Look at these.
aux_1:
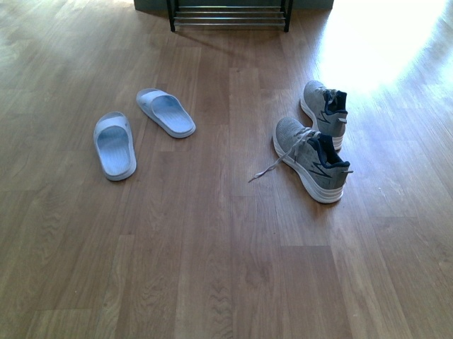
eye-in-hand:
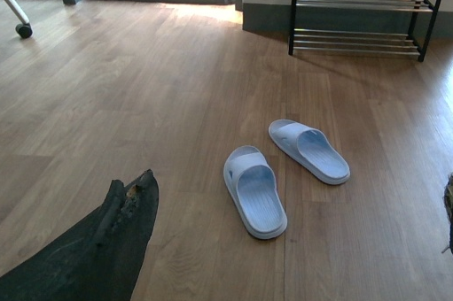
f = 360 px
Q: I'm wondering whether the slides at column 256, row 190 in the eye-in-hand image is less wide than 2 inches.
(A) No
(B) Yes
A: A
